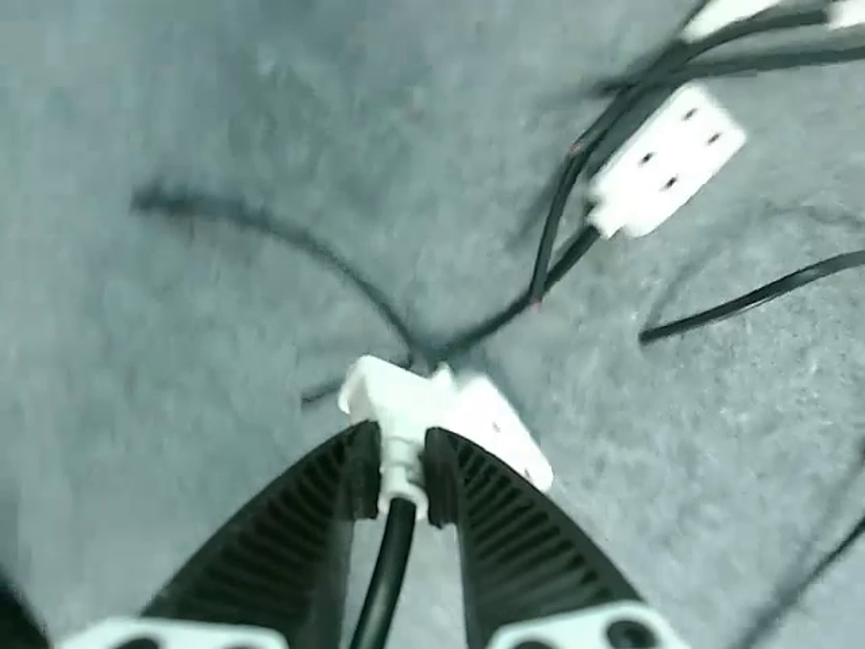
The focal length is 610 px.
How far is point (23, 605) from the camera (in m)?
0.213
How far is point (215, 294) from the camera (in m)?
0.214
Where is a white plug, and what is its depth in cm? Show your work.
Location: (685, 142)
Endpoints: (630, 139), (689, 198)
Size in the image = √((689 − 630)² + (198 − 139)²) = 83 px
Real size ≈ 3.0 cm
Distance = focal length × real size ÷ size in the image = 610 × 3.0 ÷ 83 = 22.0 cm
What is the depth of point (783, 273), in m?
0.239
